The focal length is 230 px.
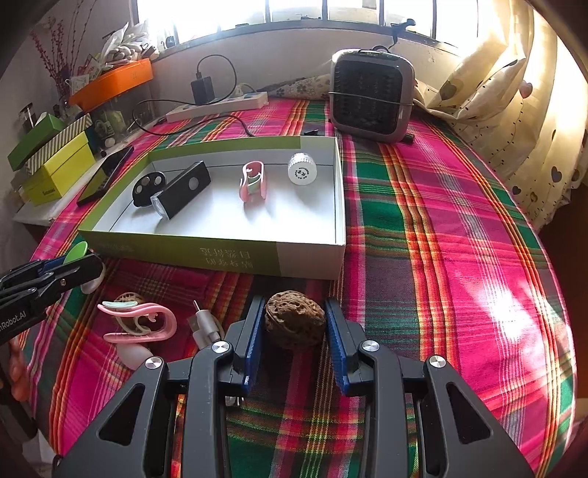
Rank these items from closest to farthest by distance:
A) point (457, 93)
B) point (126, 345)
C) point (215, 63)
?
point (126, 345) < point (457, 93) < point (215, 63)

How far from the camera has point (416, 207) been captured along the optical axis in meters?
0.19

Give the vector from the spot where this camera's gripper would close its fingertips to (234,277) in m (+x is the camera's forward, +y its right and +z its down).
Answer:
(0.023, -0.041, -0.016)

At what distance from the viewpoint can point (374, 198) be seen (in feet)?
0.65

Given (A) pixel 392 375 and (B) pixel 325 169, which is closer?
(A) pixel 392 375

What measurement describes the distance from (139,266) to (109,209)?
0.09m

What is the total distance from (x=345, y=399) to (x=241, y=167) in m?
0.24

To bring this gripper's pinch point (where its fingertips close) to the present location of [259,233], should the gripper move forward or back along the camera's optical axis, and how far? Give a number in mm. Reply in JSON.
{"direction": "forward", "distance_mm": 45}

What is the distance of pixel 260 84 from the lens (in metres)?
0.48

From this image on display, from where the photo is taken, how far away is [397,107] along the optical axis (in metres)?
0.23

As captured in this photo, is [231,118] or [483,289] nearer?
[483,289]

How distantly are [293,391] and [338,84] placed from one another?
1.105 feet

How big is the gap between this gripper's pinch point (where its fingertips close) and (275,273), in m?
0.03

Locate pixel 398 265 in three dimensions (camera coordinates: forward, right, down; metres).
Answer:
(0.150, 0.076, 0.014)

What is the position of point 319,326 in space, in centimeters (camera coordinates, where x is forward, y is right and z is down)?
(10.1, 1.3, 3.7)

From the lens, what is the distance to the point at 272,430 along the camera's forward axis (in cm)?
8.7

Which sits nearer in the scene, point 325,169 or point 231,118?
point 325,169

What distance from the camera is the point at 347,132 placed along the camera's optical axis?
0.972 ft

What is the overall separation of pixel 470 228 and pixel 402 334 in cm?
13.7

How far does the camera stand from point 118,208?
0.20 metres

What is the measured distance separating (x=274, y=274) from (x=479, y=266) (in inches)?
6.66

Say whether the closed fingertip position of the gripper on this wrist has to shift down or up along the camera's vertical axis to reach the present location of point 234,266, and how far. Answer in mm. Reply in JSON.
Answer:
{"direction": "up", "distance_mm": 24}

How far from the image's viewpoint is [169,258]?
0.15 metres

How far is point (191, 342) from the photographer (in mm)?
122

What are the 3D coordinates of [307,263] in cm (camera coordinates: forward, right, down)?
(13.3, 0.9, 1.0)

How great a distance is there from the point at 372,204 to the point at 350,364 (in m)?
0.15

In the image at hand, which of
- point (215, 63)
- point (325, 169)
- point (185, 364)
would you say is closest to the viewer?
point (185, 364)
